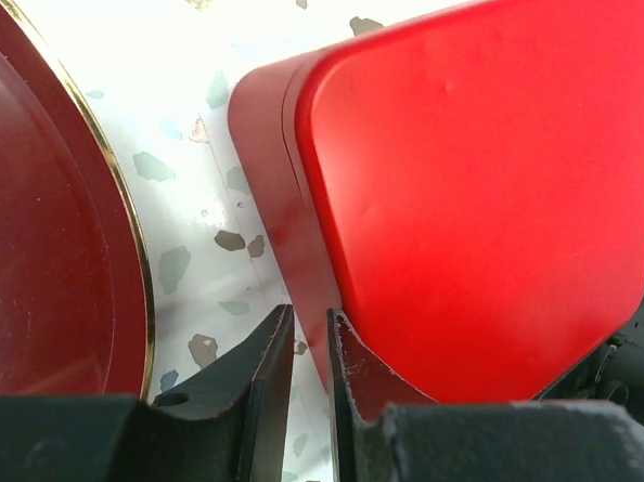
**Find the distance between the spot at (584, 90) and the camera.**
It's roughly 159 millimetres from the lens.

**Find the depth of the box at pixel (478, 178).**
The box at pixel (478, 178) sits about 144 millimetres away.

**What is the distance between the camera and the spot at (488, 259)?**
Roughly 156 millimetres.

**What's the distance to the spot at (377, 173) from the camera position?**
Its depth is about 125 millimetres.

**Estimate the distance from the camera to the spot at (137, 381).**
I'd say 151 millimetres.

